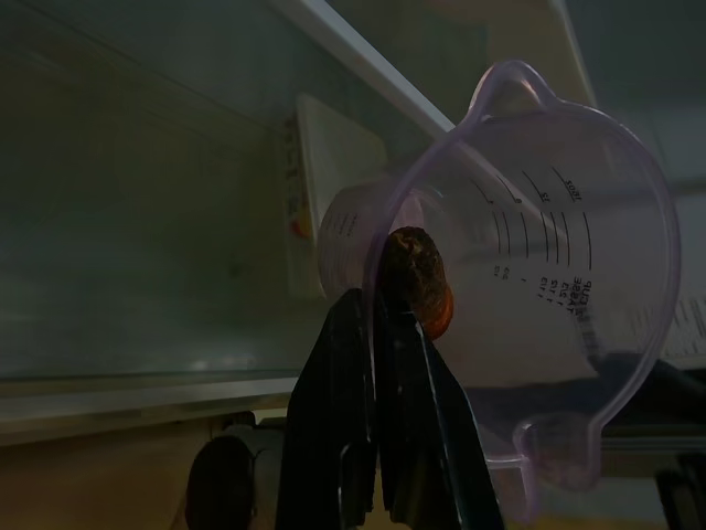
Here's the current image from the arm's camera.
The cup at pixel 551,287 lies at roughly sixteen centimetres from the camera.
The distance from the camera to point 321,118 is forty-five centimetres.
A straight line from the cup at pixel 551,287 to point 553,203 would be three centimetres long.
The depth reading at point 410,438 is six centimetres.
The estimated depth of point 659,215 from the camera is fourteen centimetres.
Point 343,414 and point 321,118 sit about forty-two centimetres from each other.
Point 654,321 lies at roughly fifteen centimetres from the camera.
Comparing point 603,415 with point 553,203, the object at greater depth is point 553,203.
